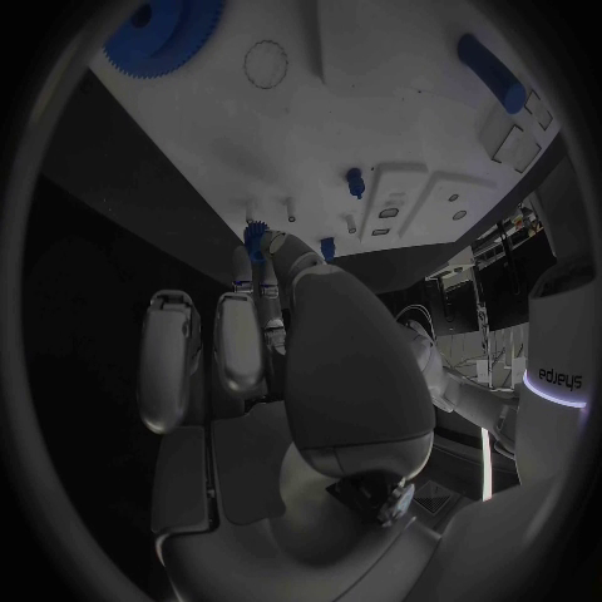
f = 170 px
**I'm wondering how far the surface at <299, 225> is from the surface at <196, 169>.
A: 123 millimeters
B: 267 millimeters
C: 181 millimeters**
A

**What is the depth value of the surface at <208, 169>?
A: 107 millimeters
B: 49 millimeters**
A

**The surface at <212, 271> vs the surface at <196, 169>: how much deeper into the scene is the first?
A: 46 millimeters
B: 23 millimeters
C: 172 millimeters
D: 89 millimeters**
C

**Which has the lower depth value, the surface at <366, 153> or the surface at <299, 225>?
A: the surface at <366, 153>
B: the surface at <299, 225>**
A

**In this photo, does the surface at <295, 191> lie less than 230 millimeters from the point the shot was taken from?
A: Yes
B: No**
A

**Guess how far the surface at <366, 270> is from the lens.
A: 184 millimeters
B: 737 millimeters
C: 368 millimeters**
C

